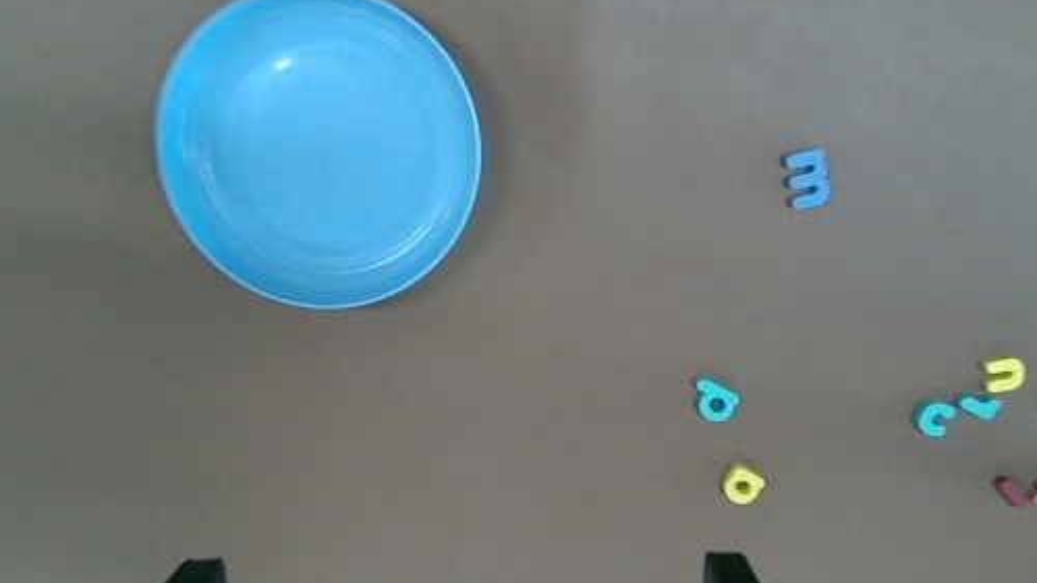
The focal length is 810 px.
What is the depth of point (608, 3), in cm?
49.2
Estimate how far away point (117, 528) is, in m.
0.581
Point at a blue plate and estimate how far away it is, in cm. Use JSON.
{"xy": [318, 142], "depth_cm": 50.9}
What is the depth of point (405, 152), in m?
0.509
